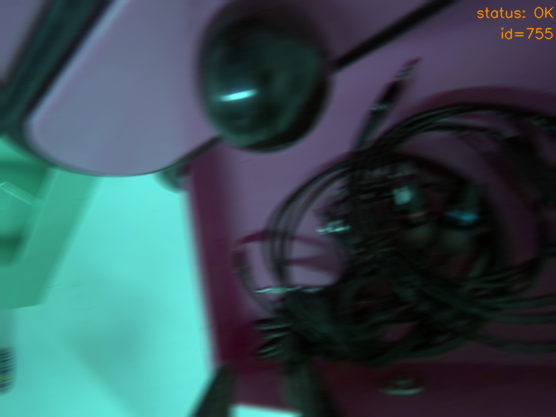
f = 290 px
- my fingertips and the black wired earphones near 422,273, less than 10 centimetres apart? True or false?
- True
